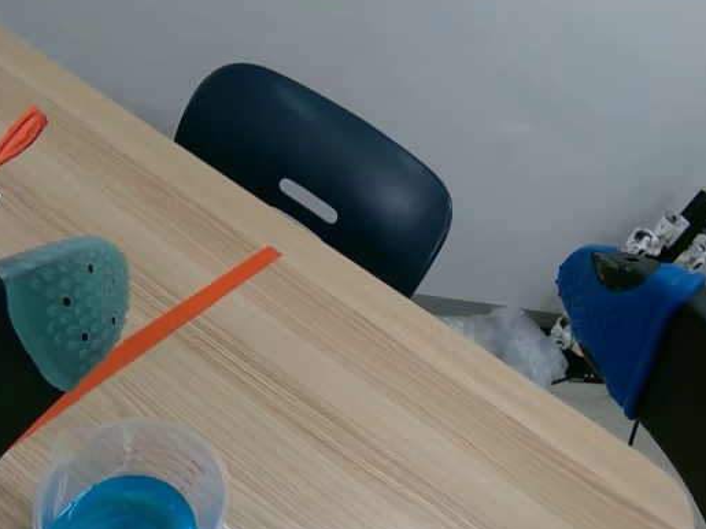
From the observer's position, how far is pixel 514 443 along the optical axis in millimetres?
538

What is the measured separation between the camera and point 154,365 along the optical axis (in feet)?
1.499

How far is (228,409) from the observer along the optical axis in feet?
1.481

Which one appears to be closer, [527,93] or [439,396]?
[439,396]

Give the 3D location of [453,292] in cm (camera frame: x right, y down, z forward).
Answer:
(34.2, 9.5, 181.2)

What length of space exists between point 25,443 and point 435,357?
377 millimetres

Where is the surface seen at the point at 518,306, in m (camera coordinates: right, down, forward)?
(0.604, 0.152, 1.918)

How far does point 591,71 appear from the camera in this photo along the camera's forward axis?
4.336 feet

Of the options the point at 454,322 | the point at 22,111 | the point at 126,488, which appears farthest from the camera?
the point at 454,322

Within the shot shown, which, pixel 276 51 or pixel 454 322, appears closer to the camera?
pixel 276 51

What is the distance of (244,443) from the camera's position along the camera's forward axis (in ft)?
1.426

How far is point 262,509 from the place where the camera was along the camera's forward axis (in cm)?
40.2

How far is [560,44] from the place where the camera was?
4.136 feet

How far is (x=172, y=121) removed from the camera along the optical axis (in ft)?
4.051

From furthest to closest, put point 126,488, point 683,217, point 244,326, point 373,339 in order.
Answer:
point 683,217, point 373,339, point 244,326, point 126,488

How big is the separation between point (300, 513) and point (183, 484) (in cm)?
10.4

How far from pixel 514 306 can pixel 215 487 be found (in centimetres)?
172.3

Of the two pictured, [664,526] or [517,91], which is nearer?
[664,526]

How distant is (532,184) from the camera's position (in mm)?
1528

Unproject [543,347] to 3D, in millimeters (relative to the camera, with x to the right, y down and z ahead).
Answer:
(676, 294, 1862)

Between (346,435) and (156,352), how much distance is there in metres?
0.176

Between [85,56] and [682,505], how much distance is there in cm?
125.5

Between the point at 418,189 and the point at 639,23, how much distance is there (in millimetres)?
934
